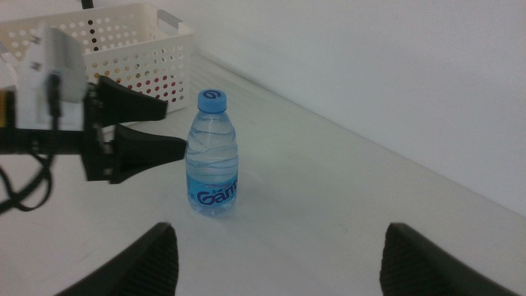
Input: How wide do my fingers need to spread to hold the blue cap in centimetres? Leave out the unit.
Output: 2.9
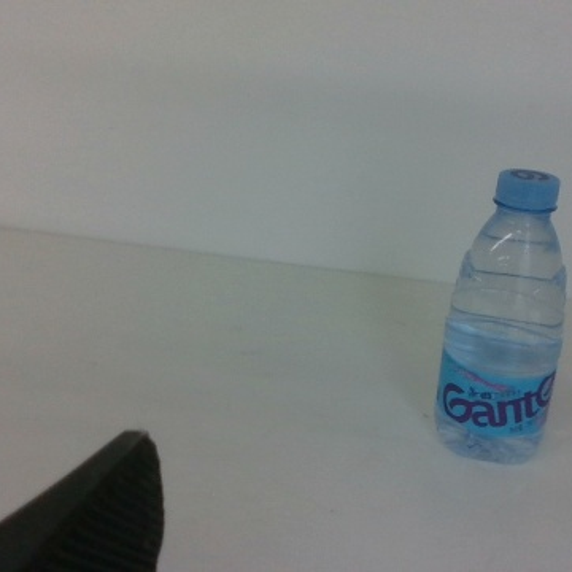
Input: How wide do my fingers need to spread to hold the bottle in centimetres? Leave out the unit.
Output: 6.0
